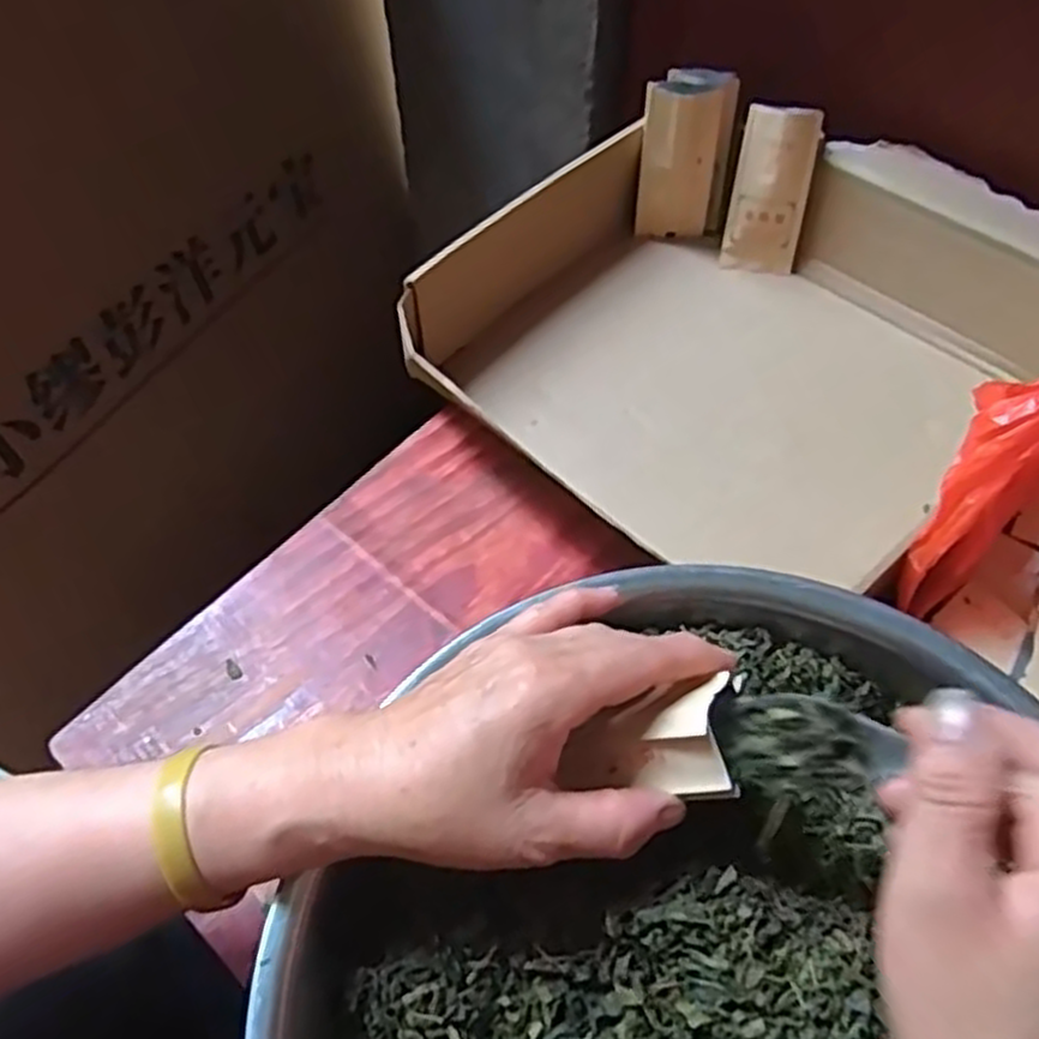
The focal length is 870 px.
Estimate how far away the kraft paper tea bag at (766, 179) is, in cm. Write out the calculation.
Endpoints: (787, 107), (755, 271)
Actual size: about 11.8 cm
Size in pixels = sqrt((787 - 755)^2 + (271 - 107)^2) = 167 px
Depth = focal length * actual size / size in pixels = 870 * 11.8 / 167 = 61.5 cm
